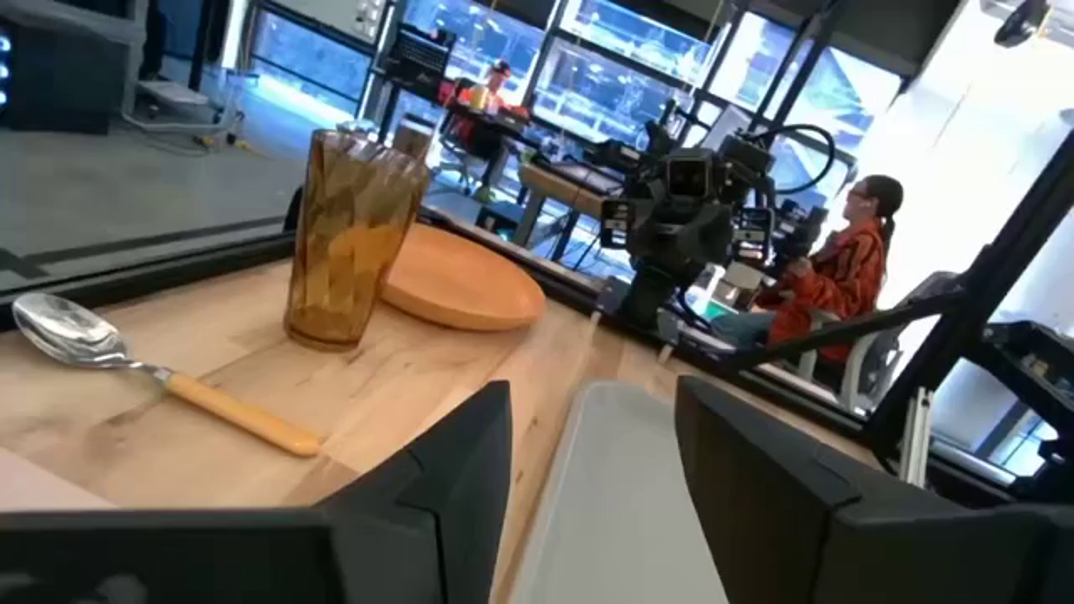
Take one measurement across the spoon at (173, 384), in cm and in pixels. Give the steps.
Real size ≈ 18.8 cm
Opposite edges: (14, 305), (313, 455)
Size in the image = √((313 − 14)² + (455 − 305)²) = 335 px
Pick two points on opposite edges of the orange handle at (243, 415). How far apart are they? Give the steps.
Real size ≈ 10.0 cm
Opposite edges: (166, 380), (319, 450)
Size in the image = √((319 − 166)² + (450 − 380)²) = 168 px
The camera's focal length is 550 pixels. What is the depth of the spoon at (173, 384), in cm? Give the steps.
Distance from the camera = focal length × real size ÷ size in the image = 550 × 18.8 ÷ 335 = 30.9 cm
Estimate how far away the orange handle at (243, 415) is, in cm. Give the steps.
Distance from the camera = focal length × real size ÷ size in the image = 550 × 10.0 ÷ 168 = 32.7 cm
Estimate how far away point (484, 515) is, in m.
0.078
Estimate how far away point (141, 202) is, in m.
2.498
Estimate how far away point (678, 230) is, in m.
0.537
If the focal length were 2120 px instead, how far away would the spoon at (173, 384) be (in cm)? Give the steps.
Distance from the camera = focal length × real size ÷ size in the image = 2120 × 18.8 ÷ 335 = 119.0 cm
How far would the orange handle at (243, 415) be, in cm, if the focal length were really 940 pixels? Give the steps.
Distance from the camera = focal length × real size ÷ size in the image = 940 × 10.0 ÷ 168 = 56.0 cm
